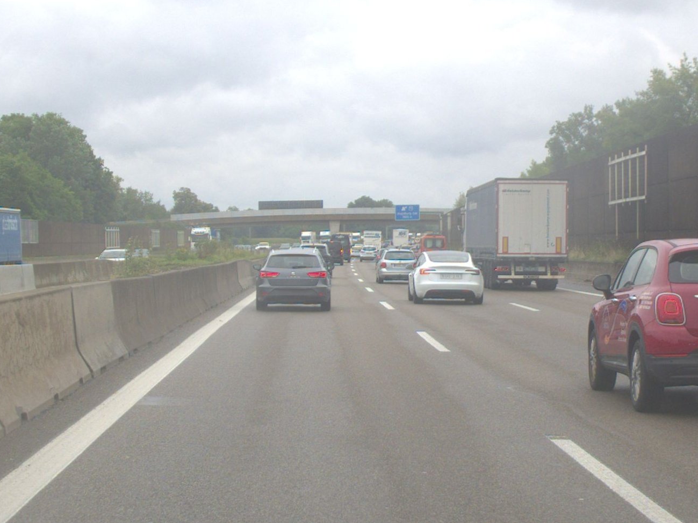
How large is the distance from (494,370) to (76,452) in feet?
31.2

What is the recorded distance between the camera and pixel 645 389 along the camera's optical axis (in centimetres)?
1782

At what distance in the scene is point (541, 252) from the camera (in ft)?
210

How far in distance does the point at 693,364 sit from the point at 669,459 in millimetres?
2183

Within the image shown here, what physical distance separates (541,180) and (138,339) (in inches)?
1630

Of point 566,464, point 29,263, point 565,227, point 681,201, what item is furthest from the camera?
point 681,201

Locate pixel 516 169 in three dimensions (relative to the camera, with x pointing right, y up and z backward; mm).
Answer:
(5789, 3159, -63725)

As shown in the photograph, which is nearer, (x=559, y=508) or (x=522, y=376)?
(x=559, y=508)

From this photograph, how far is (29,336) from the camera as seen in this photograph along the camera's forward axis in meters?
15.7

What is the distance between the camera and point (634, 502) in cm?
1062

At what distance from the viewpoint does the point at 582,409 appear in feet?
54.8

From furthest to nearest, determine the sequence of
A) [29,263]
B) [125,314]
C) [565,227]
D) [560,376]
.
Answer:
[565,227] > [29,263] > [125,314] > [560,376]

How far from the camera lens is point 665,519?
10.00 metres

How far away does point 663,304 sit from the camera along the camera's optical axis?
1622cm

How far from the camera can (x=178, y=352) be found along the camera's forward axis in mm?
23822

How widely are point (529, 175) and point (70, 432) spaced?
167ft

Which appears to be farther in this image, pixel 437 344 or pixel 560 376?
pixel 437 344

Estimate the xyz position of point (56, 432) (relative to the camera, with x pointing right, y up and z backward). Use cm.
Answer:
(-224, -130, -1404)

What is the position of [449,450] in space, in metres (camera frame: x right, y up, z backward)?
(0.72, -1.35, -13.26)

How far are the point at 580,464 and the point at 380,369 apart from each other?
9010 millimetres

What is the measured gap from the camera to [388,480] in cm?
1144

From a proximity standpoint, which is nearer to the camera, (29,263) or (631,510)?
(631,510)

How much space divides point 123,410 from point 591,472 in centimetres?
522
